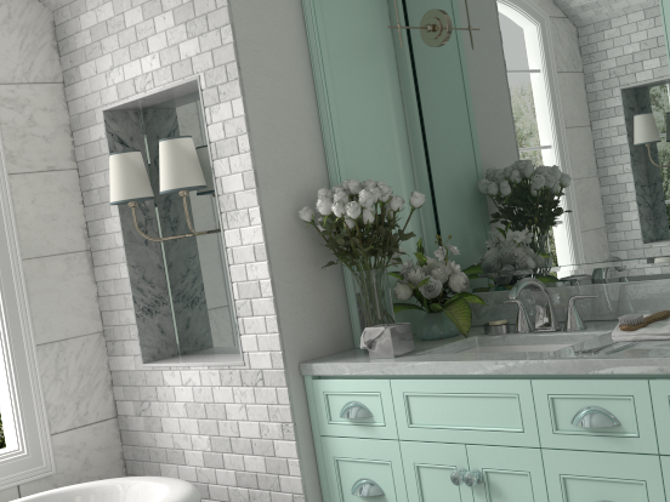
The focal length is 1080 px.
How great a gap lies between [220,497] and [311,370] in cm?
78

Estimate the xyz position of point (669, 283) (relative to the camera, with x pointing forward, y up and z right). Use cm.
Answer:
(362, -11, 114)

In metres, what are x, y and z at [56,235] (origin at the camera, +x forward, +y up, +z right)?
(4.71, 0.07, -1.20)

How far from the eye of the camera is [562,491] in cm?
319

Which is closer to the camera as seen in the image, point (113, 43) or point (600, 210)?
point (600, 210)

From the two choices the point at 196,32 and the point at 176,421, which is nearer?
the point at 196,32

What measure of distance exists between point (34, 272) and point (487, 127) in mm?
2009

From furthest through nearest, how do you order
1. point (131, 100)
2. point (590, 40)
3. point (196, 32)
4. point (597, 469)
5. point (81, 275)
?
point (81, 275) > point (131, 100) > point (196, 32) > point (590, 40) > point (597, 469)

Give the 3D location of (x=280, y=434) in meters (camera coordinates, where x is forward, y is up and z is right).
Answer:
(4.00, -0.68, -0.20)

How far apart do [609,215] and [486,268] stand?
614 millimetres

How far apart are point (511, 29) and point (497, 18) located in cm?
8

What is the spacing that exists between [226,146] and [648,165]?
153cm

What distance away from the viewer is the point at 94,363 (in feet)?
15.7

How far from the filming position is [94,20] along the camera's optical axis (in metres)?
4.55

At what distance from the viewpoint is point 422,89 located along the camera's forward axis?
14.2 ft

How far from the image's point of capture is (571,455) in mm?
3145

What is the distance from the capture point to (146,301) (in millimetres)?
4656

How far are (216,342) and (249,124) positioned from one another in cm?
106

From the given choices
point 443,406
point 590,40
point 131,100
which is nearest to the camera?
point 443,406

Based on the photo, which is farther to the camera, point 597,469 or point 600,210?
point 600,210

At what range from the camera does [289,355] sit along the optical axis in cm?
396

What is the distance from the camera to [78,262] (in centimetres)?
477

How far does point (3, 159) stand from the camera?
457cm
